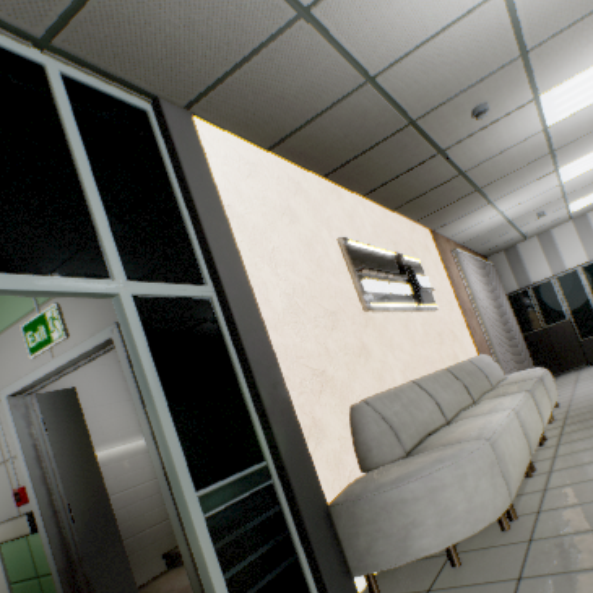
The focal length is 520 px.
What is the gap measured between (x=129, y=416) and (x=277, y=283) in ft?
11.2

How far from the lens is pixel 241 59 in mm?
3361

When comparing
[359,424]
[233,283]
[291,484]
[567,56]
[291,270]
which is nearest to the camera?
[291,484]

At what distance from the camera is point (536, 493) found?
3.74 m

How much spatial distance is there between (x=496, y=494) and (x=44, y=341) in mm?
3411

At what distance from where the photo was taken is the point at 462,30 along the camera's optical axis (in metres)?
3.86

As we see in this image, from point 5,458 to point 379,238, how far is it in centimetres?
443

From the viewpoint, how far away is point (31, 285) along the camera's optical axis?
216cm

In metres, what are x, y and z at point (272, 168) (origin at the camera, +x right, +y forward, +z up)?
(-0.20, 4.48, 1.03)

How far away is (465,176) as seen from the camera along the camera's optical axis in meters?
6.82

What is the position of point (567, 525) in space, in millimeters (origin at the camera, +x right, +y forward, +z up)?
(1621, 2921, -1373)

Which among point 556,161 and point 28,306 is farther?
point 556,161

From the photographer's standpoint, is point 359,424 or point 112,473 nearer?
point 359,424

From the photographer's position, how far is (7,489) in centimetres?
431

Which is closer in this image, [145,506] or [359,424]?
[359,424]

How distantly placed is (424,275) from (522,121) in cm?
219

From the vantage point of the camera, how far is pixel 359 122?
458cm

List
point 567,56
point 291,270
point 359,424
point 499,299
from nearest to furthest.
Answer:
point 359,424 → point 291,270 → point 567,56 → point 499,299

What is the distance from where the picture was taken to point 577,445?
4736 mm

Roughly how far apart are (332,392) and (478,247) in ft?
28.8

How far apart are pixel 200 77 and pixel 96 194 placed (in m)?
1.14

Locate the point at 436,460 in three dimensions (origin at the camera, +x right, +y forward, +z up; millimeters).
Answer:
(856, 3058, -1012)

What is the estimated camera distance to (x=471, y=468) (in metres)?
3.06
